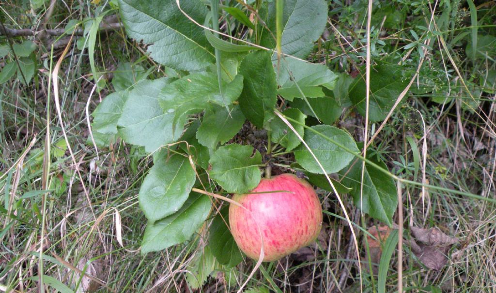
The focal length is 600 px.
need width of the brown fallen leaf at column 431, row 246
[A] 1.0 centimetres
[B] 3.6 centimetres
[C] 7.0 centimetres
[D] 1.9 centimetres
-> B
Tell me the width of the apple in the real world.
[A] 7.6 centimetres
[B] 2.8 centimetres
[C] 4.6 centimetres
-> A
